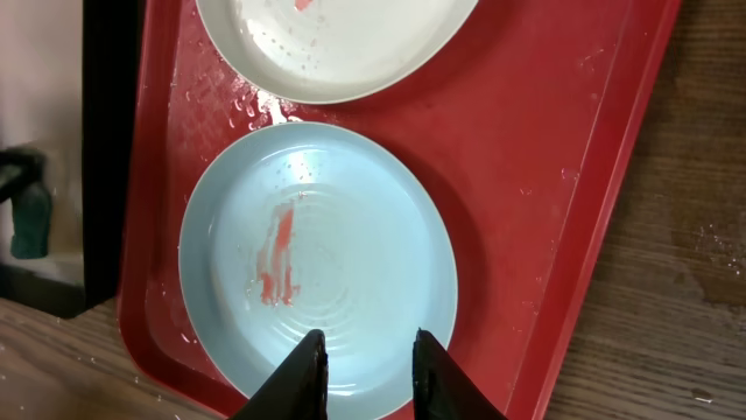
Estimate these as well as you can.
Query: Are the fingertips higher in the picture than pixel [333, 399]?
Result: Yes.
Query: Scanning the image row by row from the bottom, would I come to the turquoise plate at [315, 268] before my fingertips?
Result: No.
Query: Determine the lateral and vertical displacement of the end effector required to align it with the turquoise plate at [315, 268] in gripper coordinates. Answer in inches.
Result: Go 1.4 inches to the left and 2.6 inches down.
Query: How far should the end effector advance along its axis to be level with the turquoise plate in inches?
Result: About 5.2 inches.
